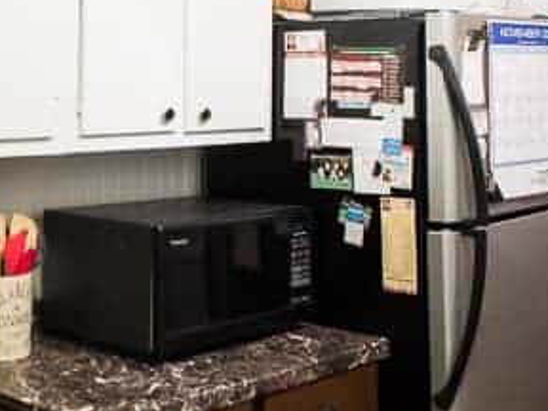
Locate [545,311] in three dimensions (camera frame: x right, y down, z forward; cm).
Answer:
(66, 26, 278)

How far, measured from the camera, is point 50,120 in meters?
2.15

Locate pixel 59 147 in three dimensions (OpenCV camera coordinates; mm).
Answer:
(-433, -118, 2177)

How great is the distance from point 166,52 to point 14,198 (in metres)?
0.49

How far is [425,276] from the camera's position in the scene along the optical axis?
2.45 m

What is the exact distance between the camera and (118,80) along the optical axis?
228 cm

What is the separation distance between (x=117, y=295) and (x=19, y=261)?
0.21 meters

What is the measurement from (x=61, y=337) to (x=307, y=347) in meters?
0.54

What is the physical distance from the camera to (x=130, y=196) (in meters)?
2.76

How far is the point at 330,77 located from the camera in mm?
2556

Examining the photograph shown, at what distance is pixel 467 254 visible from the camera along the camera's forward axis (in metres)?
2.46

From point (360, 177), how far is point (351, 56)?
28cm

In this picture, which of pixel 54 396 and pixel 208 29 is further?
pixel 208 29

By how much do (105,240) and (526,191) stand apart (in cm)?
102

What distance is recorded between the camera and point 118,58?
2270mm

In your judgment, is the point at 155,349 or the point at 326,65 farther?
the point at 326,65

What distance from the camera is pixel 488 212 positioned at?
2.48 meters

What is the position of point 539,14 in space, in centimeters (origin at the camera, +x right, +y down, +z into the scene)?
(73, -53, 314)

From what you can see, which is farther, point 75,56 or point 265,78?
point 265,78

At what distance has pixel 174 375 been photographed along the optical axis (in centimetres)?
211

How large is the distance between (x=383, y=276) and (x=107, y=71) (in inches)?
30.9
